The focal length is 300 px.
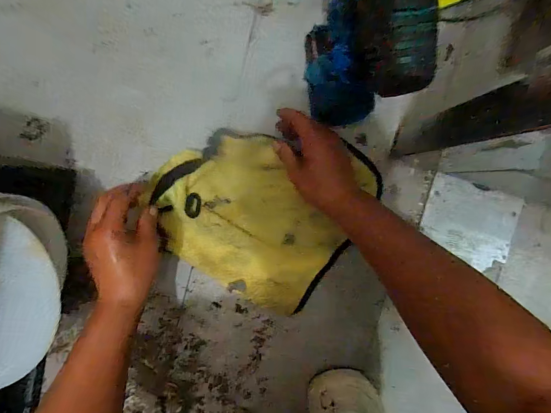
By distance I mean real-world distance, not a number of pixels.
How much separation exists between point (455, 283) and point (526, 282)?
0.941 ft

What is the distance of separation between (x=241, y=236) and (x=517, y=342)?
0.974 feet

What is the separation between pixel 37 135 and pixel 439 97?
0.554 meters

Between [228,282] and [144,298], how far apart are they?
0.130 m

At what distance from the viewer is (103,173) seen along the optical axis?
40.9cm

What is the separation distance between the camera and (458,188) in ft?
1.361

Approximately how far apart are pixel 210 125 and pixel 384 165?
0.796 feet

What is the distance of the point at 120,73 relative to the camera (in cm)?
40.6

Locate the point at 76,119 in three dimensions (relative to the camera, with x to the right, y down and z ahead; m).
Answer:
(-0.268, -0.117, 0.408)

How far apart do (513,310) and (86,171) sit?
481 millimetres

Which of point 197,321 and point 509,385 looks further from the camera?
point 197,321

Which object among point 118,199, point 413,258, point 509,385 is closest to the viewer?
point 509,385

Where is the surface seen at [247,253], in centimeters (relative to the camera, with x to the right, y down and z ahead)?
(-3.7, 6.3, 41.0)

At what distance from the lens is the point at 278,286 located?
0.423 metres

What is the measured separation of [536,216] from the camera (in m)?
0.434

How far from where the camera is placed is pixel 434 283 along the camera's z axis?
260 mm

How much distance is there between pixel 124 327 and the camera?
0.282 meters

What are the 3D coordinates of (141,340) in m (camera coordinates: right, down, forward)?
(-0.185, 0.186, 0.419)

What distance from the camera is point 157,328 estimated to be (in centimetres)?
42.2

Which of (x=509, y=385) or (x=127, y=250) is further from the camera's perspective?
(x=127, y=250)

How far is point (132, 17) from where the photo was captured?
39.8 cm

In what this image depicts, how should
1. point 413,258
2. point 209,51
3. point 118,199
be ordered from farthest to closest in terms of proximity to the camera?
point 209,51 → point 118,199 → point 413,258
